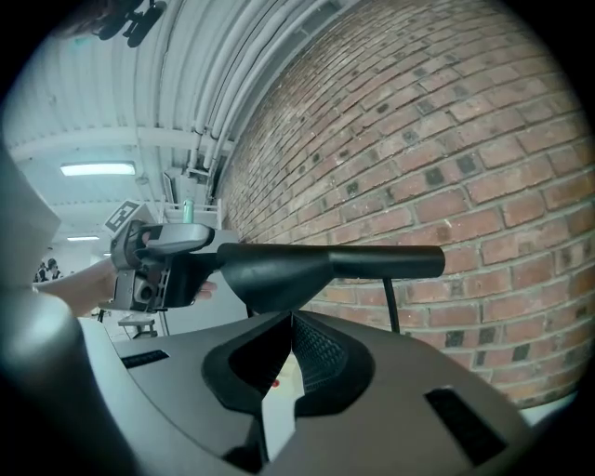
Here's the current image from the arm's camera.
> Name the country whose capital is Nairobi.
Kenya
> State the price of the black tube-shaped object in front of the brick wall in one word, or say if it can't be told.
Unknown
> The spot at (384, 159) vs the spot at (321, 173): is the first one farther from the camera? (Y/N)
N
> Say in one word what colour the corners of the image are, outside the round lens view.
Black
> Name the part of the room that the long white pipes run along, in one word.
Ceiling
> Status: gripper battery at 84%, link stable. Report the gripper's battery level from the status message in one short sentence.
The gripper's battery is at 84%.
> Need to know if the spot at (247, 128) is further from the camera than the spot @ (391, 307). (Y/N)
Y
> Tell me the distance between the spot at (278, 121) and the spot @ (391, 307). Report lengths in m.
Approximately 0.934 m.
